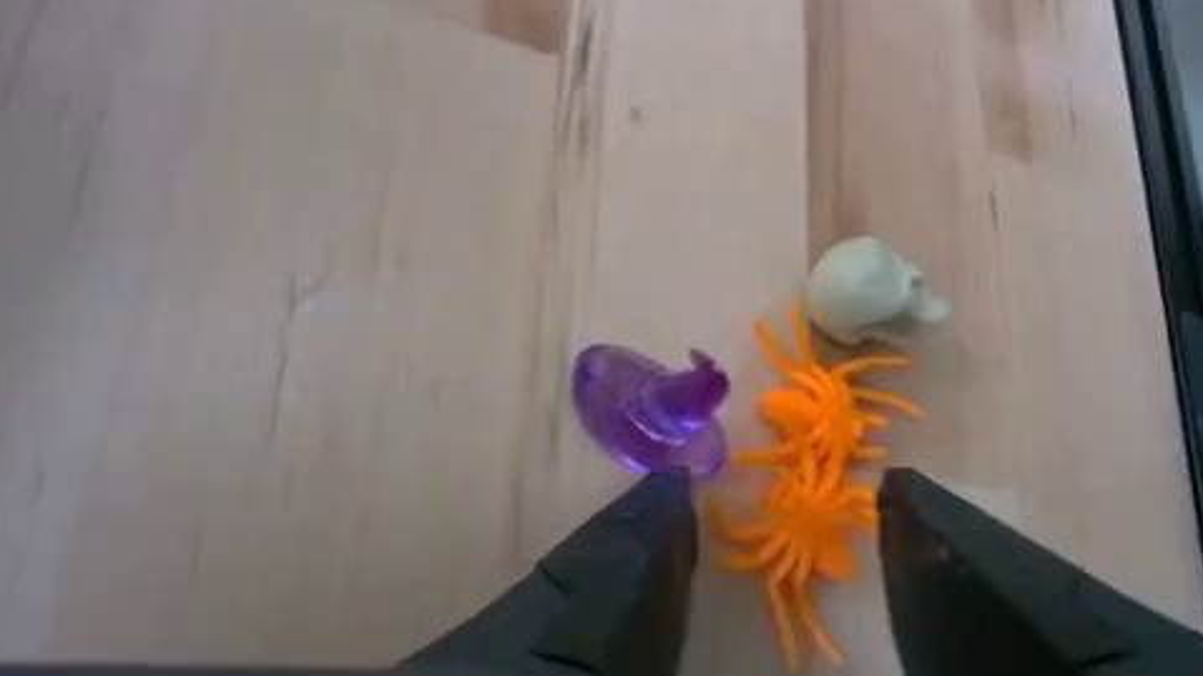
Need depth of the purple witch hat at <654, 403> from the camera. [cm] Roughly is fine. -> 11 cm
How wide do my fingers need to spread to hold the pale skull at <867, 287> in cm? Roughly is fine. -> 2 cm
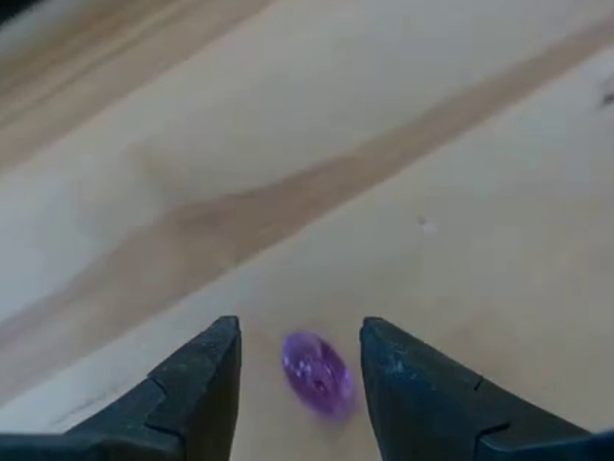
Need depth of the purple trinket at <314, 376> from the camera. [cm] Roughly is fine. -> 12 cm
